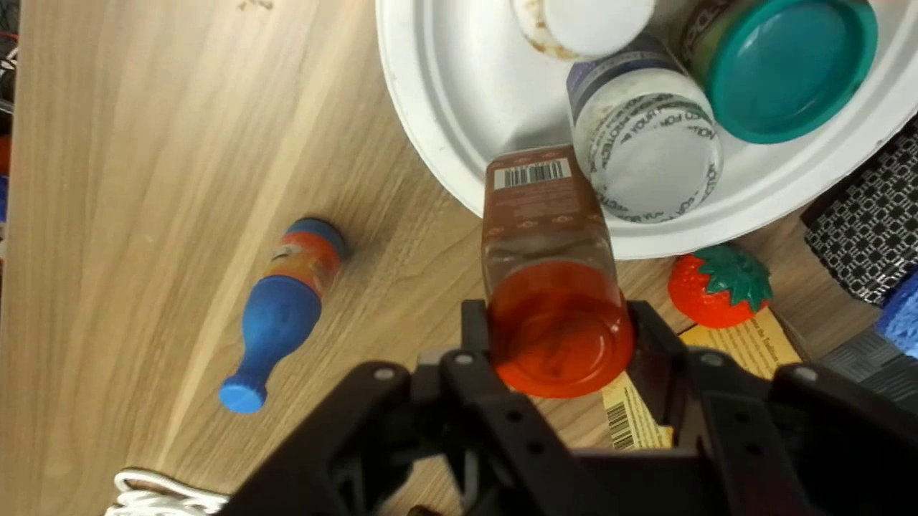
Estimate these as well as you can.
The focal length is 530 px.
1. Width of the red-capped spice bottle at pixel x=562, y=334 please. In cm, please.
4.2 centimetres.
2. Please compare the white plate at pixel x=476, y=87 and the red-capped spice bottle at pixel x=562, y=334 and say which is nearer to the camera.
The red-capped spice bottle.
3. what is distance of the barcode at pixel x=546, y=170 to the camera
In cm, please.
19.8 centimetres.
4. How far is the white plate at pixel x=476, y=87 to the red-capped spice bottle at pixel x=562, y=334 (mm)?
127 millimetres.
